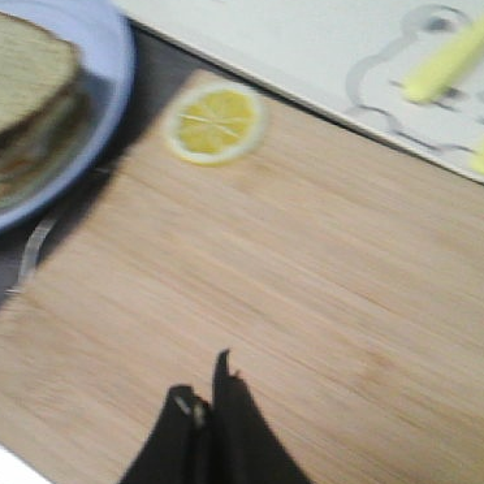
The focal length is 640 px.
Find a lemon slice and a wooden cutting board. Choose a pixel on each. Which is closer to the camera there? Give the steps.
Lemon slice: pixel (215, 122), depth ≈ 37.7 cm
Wooden cutting board: pixel (416, 323), depth ≈ 31.3 cm
Compare the depths: 31.3 < 37.7
Closer: wooden cutting board
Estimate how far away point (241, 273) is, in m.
0.34
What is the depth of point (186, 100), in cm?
38.8
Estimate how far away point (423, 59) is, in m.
0.39
